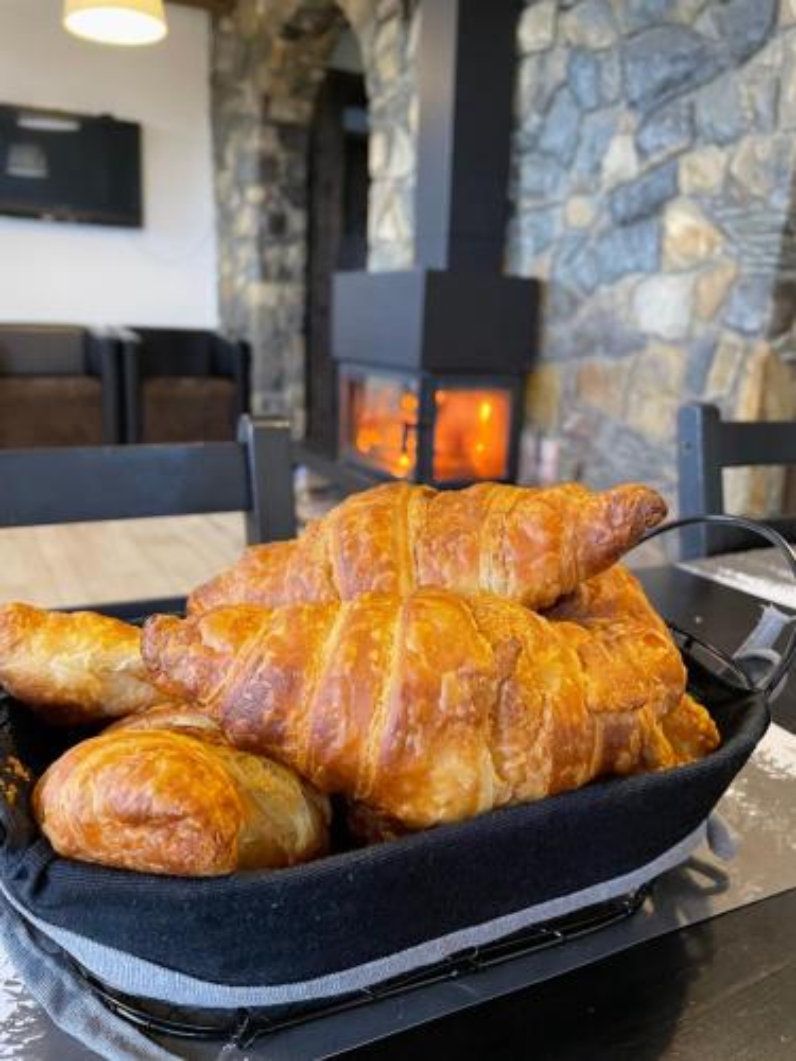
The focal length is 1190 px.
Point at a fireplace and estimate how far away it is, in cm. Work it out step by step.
Pixel: (429, 425)
Opposite edges: (340, 416), (516, 436)
Apparent size = √((516 - 340)² + (436 - 416)²) = 177 px
Physical size ≈ 68.0 cm
Distance = focal length × physical size / apparent size = 1190 × 68.0 / 177 = 457.2 cm
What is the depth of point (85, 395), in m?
5.984
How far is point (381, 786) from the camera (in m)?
2.018
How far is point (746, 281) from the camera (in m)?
3.745
